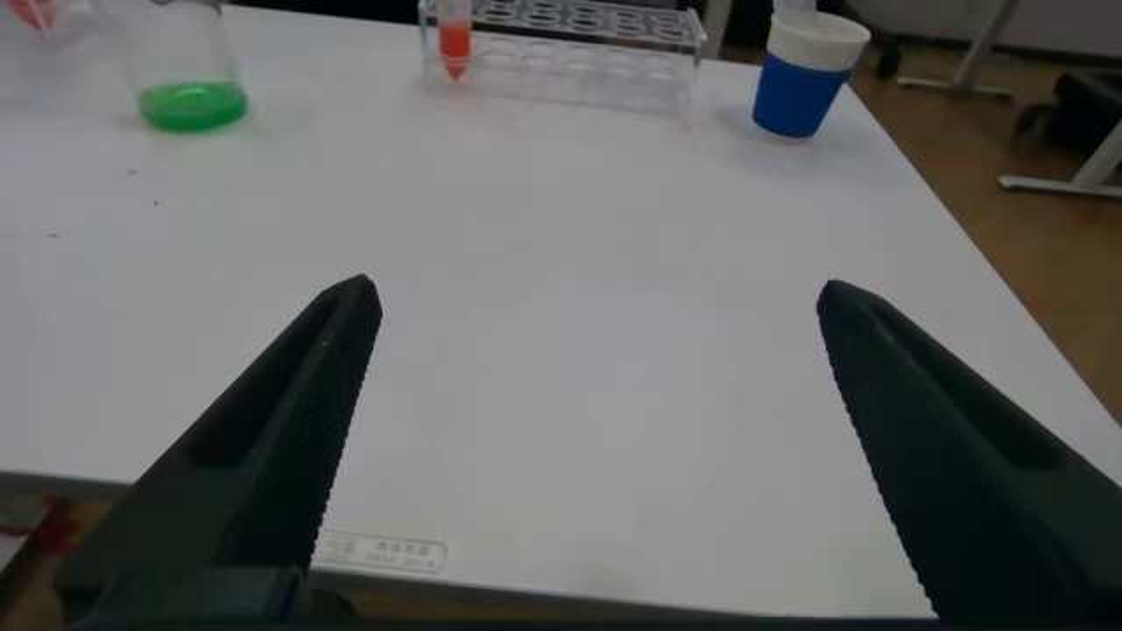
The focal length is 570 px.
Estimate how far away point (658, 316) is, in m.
0.324
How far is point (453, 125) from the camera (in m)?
0.470
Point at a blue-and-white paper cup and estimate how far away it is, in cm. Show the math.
Pixel: (816, 41)
Edges: (765, 66), (843, 82)
Size in the image = √((843 - 765)² + (82 - 66)²) = 80 px
Physical size ≈ 6.2 cm
Distance from the camera = focal length · physical size / size in the image = 570 · 6.2 / 80 = 44.2 cm
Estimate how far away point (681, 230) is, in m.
0.388
